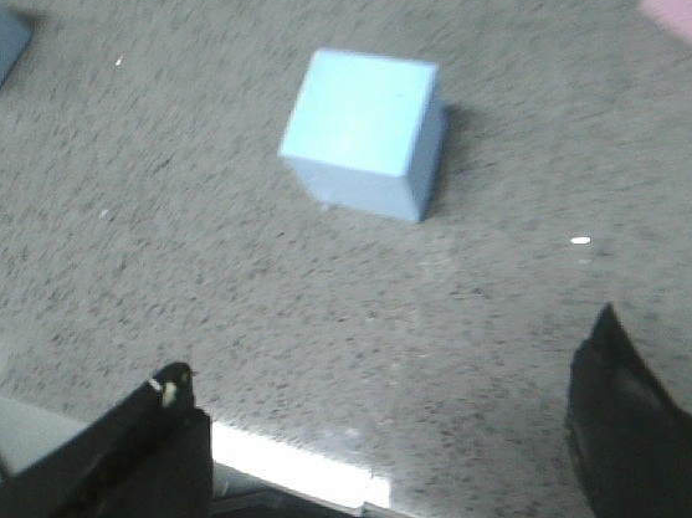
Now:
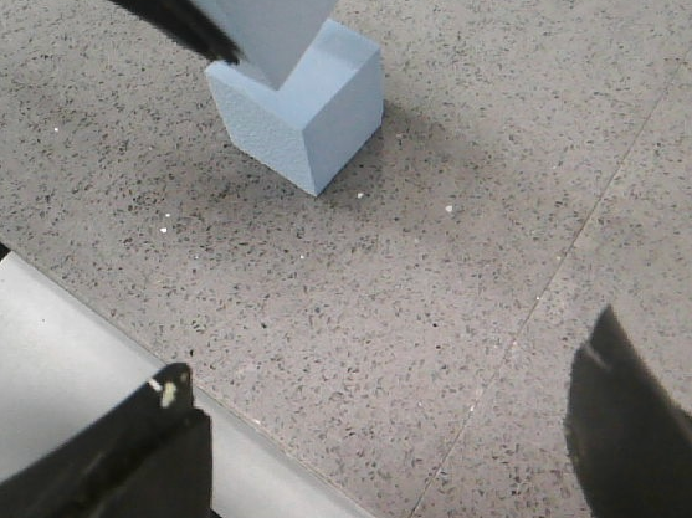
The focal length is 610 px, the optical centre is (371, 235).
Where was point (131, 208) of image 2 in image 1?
[46, 309]
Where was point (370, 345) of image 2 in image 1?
[287, 360]
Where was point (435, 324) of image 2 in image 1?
[338, 321]
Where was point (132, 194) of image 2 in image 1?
[43, 296]
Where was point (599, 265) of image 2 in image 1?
[468, 214]
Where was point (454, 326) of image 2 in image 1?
[354, 316]
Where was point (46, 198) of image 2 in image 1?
out of view
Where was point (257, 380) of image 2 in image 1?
hidden
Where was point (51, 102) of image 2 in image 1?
out of view
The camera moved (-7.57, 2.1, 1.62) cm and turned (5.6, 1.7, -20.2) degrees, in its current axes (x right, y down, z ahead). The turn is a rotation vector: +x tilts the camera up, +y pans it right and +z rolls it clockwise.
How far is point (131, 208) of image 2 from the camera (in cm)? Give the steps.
Match in image 1: (46, 309)
Lens distortion: small
With the camera's turn undone = (46, 309) rotated by (-5.6, -1.7, 20.2) degrees = (4, 247)
Parallax in x = 4 - 131 = -127 px
Pixels from centre = 4 - 371 = -367 px
Depth = (focal length * move right - pixels from centre * move ahead) / parallax = (610 * (-7.57) - (-367) * 1.62) / (-127) = (-4617.7 - (-594.54)) / (-127) = -4023.16 / (-127) = 31.7 cm
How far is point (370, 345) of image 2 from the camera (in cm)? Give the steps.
Match in image 1: (287, 360)
Lens distortion: small
With the camera's turn undone = (287, 360) rotated by (-5.6, -1.7, 20.2) degrees = (217, 382)
Parallax in x = 217 - 370 = -153 px
Pixels from centre = 217 - 371 = -154 px
Depth = (focal length * move right - pixels from centre * move ahead) / parallax = (610 * (-7.57) - (-154) * 1.62) / (-153) = (-4617.7 - (-249.48)) / (-153) = -4368.22 / (-153) = 28.6 cm
